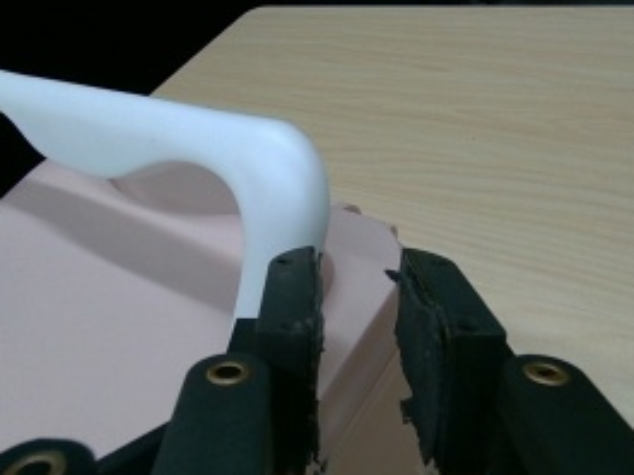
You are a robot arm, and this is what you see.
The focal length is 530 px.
Weighing point (367, 249) against point (182, 114) for camera distance, the nearer is point (182, 114).
Seen from the camera, point (20, 384) lies at a depth of 16 centimeters.
Taking depth into account, point (25, 307) and point (20, 384) are 3 centimeters apart.
Relative to the camera, point (8, 295) sits at a depth of 19 centimeters.
Taking depth into account, point (8, 295) and point (182, 114) are 12 centimeters apart.
